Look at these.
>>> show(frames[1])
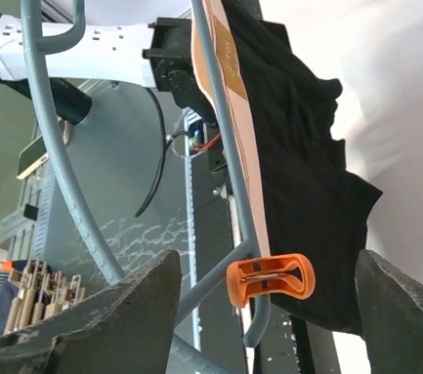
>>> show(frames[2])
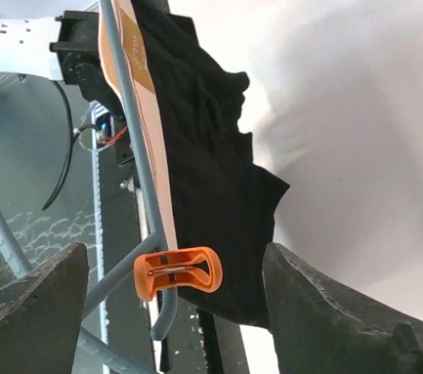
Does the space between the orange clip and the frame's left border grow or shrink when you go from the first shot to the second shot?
Shrink.

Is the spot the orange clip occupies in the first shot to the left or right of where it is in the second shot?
Right.

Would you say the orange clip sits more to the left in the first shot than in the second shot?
No.

